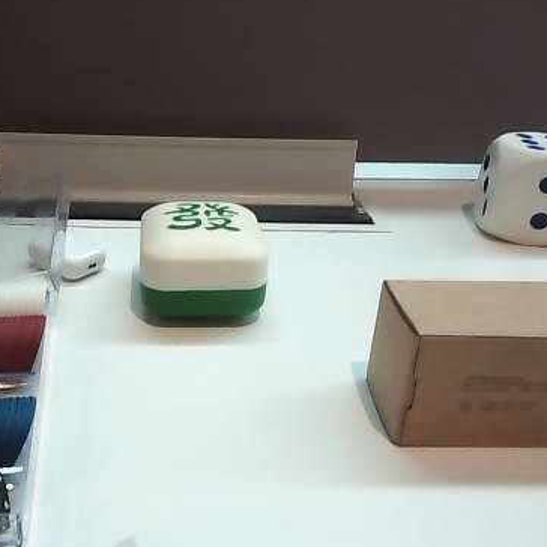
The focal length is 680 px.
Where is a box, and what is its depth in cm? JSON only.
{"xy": [478, 362], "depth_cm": 33.8}
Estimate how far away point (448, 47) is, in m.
0.683
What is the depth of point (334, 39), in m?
0.677
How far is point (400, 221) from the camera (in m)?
0.648
